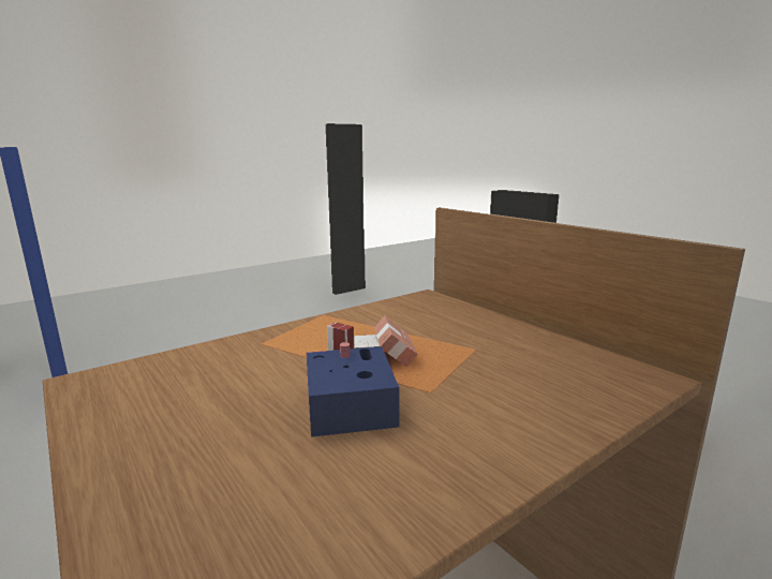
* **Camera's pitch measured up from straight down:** 73°
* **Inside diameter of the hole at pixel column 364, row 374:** 30 millimetres
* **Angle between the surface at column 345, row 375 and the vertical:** 90°
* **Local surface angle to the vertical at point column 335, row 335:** 1°
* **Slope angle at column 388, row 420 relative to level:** 90°
